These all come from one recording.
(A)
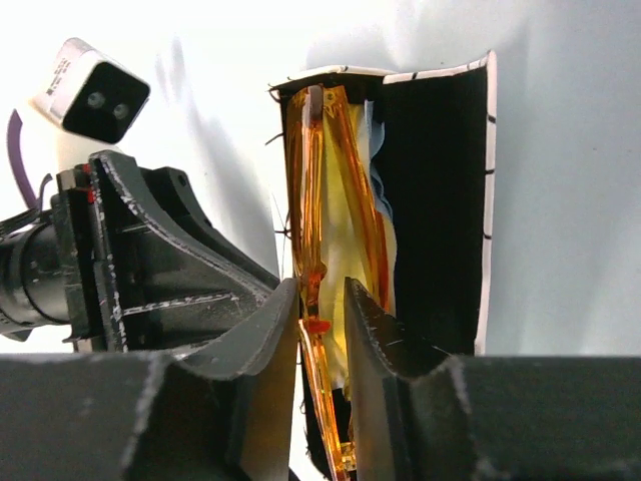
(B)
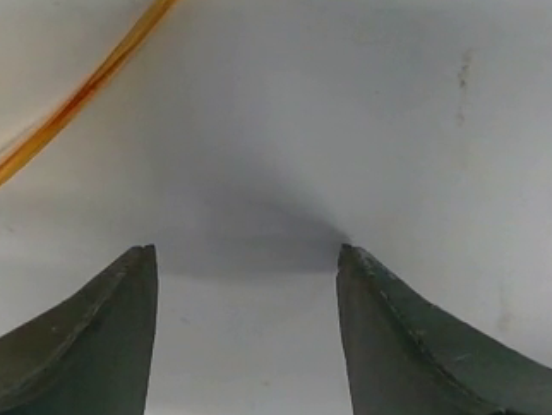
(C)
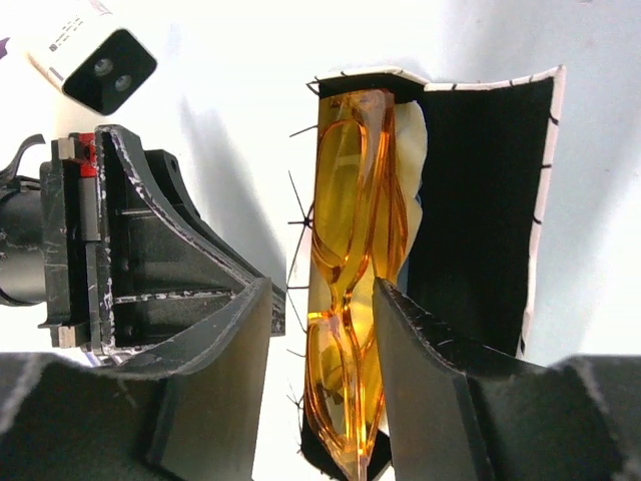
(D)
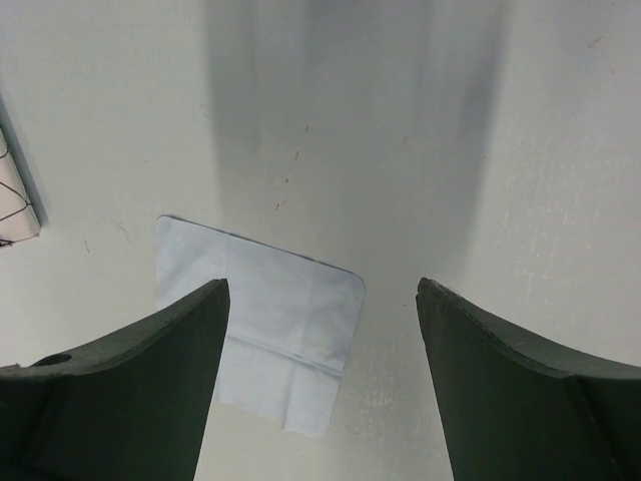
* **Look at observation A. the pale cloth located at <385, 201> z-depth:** 0.127 m
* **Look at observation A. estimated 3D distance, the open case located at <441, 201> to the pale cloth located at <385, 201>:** 0.020 m
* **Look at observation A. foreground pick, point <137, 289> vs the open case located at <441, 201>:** the open case located at <441, 201>
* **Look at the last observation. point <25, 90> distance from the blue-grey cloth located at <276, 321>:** 0.213 m
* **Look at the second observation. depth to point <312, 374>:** 0.182 m
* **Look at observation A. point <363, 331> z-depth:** 0.095 m
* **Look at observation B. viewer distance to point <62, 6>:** 0.129 m
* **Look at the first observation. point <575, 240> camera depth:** 0.096 m
